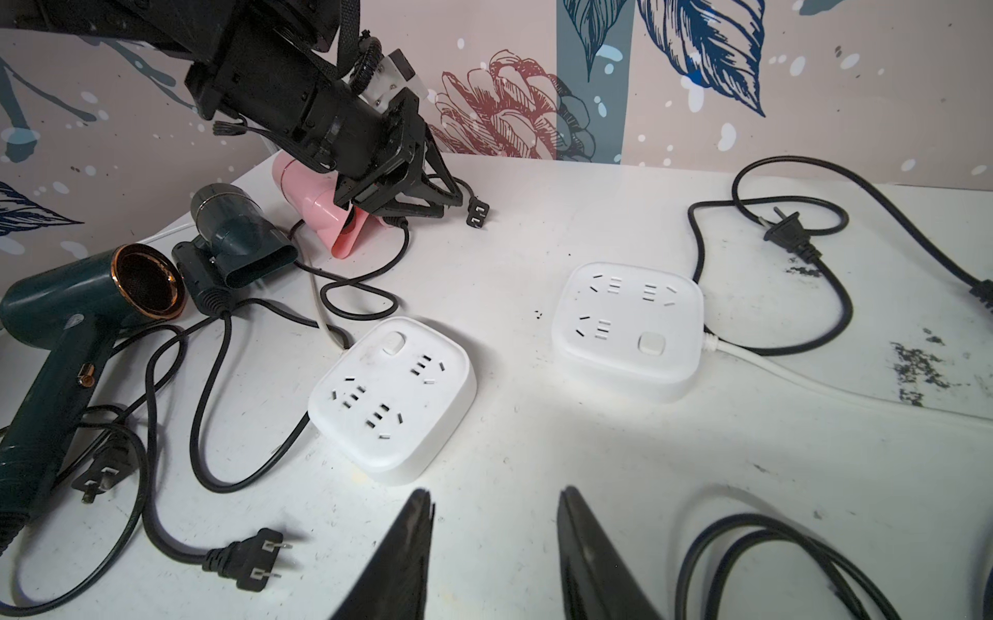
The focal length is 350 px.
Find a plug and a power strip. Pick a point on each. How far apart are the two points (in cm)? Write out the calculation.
Plug: at (243, 562), depth ≈ 19.7 cm
Power strip: at (391, 399), depth ≈ 23.6 cm
Difference across the image ≈ 10.6 cm
Depth difference = 23.6 - 19.7 = 3.9 cm
Straight-line distance = sqrt(difference across the image^2 + depth difference^2) = sqrt(10.6^2 + 3.9^2) = 11.3 cm
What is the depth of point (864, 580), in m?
0.158
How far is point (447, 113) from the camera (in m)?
0.523
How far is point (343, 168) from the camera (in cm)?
27.8
